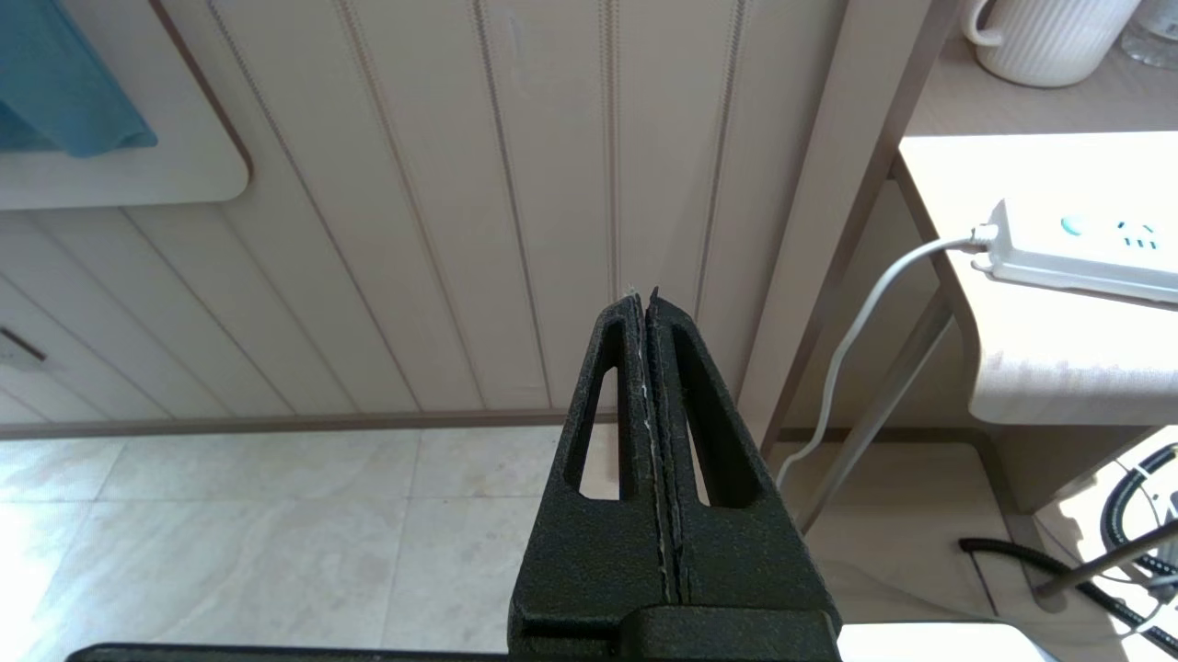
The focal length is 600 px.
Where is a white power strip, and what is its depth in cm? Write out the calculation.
Position in the image: (1098, 251)
Endpoints: (1074, 289), (1086, 213)
Size in the image = √((1086 - 1074)² + (289 - 213)²) = 77 px
Physical size ≈ 4.5 cm
Depth = focal length · physical size / size in the image = 600 · 4.5 / 77 = 35.1 cm
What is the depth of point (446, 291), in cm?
77.7
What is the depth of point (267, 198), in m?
0.644
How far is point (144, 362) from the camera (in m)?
0.909
